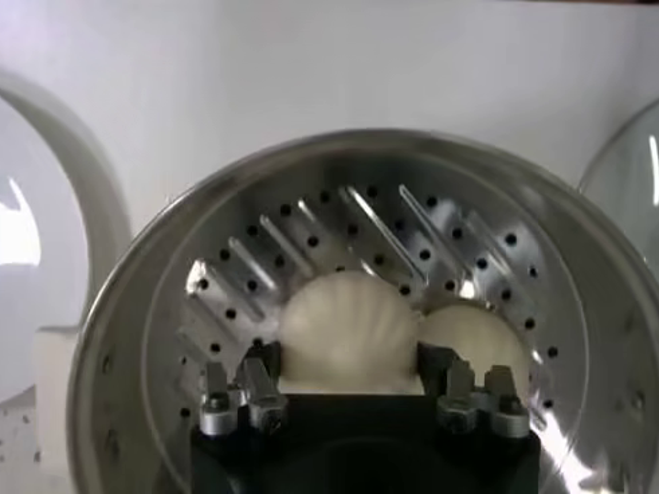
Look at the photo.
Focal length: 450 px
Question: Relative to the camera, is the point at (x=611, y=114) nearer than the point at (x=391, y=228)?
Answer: No

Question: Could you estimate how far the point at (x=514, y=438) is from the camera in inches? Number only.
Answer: 6

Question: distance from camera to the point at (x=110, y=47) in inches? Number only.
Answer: 15

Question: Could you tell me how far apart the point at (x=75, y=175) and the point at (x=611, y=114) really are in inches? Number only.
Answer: 20

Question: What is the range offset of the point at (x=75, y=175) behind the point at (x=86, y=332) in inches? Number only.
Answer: 8

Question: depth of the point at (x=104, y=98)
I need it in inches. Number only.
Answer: 16

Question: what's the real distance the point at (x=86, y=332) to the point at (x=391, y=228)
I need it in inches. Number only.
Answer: 7

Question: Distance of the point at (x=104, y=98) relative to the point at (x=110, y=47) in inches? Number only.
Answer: 2

